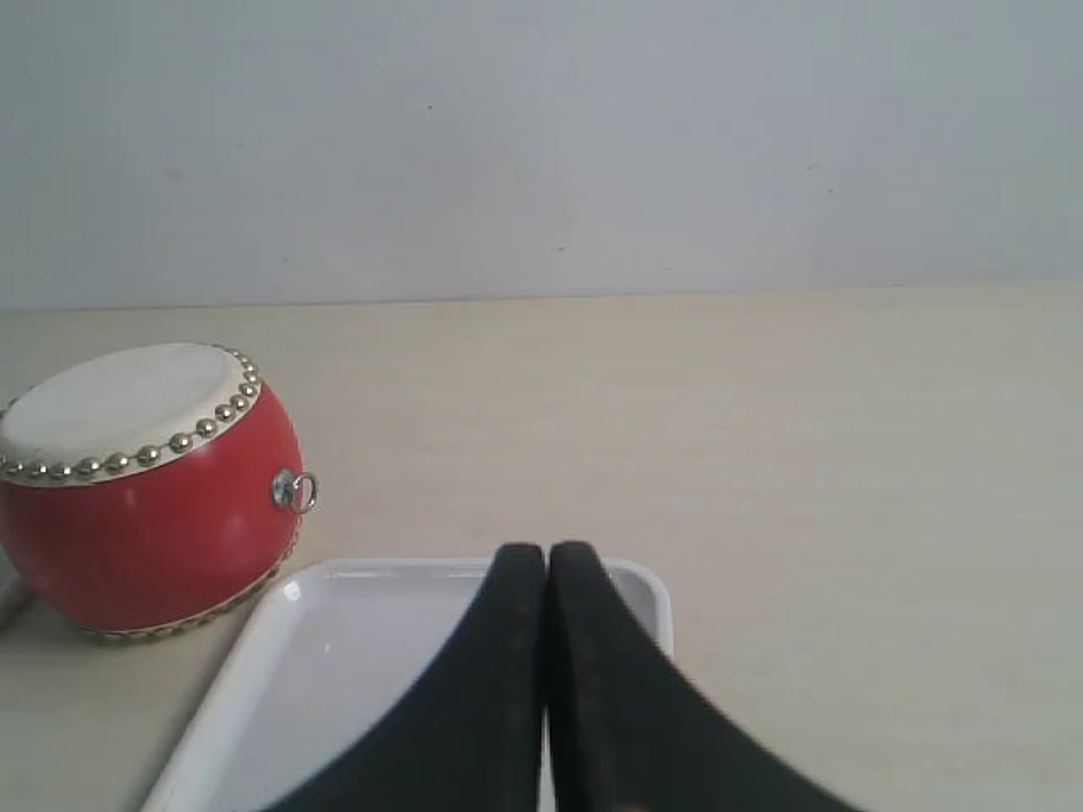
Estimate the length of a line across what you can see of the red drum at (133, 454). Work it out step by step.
Real span ≈ 13.9 cm
Endpoints: (93, 359), (204, 620)
Span in the image = sqrt((204 - 93)^2 + (620 - 359)^2) = 284 px
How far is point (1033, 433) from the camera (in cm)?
45.2
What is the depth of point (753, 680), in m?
0.332
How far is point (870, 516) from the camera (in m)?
0.408
